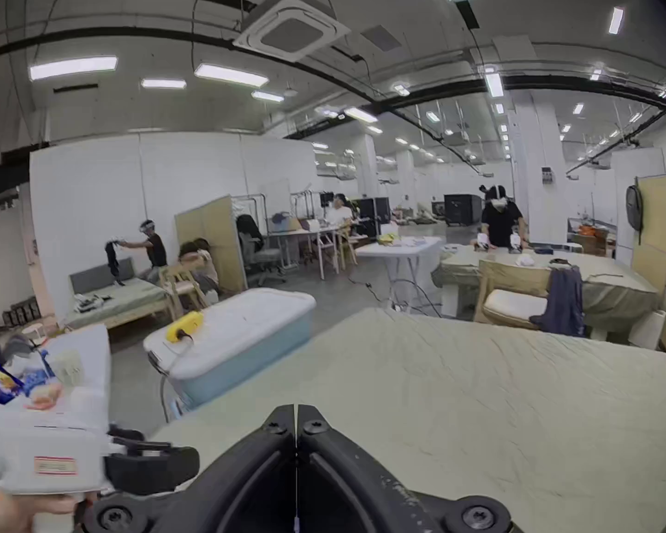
Operator: Between the spot at (395,334) and the spot at (197,143), what's closest to the camera?
Robot: spot at (395,334)
Operator: The spot at (228,243) farther than the spot at (510,344) by in meters? Digits only.
Robot: 2.52
Operator: How far from the camera would you say the spot at (312,292) is in meters? Digits only.
Robot: 3.38
Operator: Please estimate how far the spot at (130,308) lies from the spot at (312,292). Give it in meters. Digits only.
Robot: 2.21
